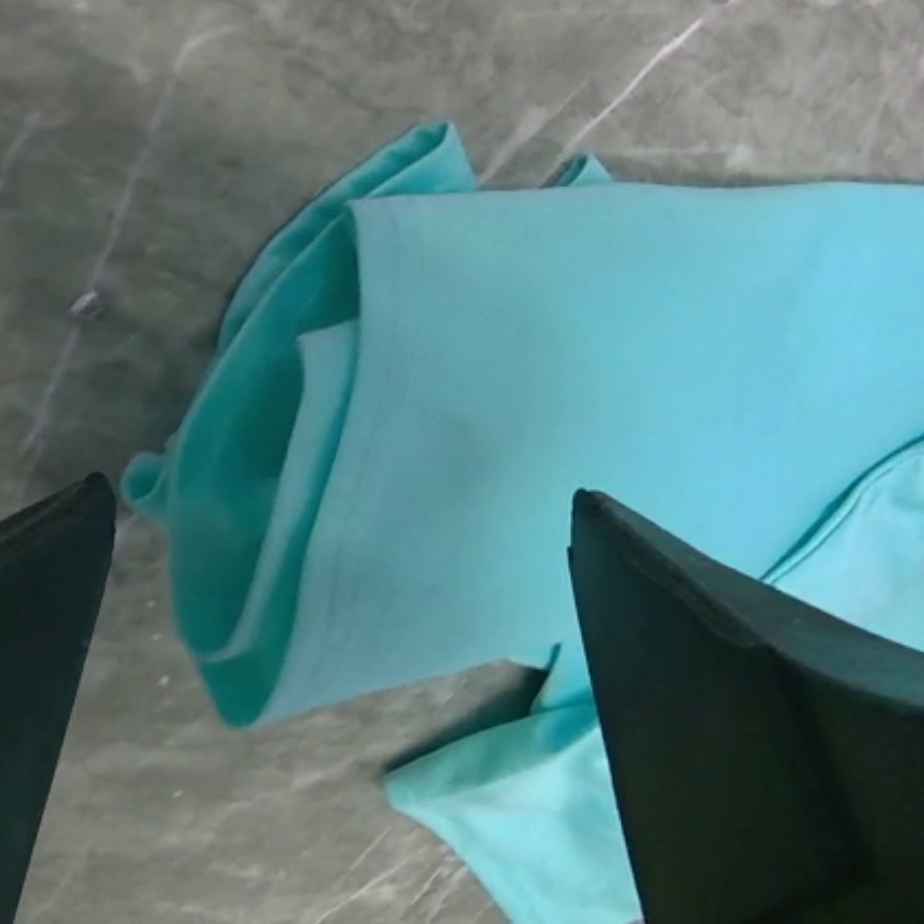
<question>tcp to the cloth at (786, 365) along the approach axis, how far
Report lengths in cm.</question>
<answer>Approx. 9.3 centimetres.</answer>
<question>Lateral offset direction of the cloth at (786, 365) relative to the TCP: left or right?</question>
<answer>Right.</answer>
